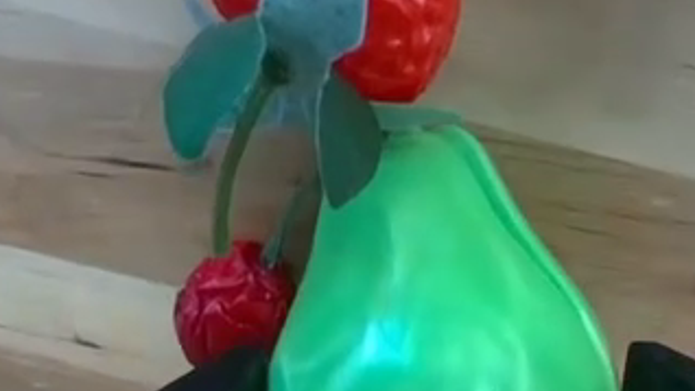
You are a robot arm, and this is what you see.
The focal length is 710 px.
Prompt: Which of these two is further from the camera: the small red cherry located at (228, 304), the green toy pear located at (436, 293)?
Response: small red cherry

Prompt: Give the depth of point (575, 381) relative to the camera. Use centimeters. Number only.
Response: 8.5

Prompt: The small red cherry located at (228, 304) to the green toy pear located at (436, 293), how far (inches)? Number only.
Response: 1.5

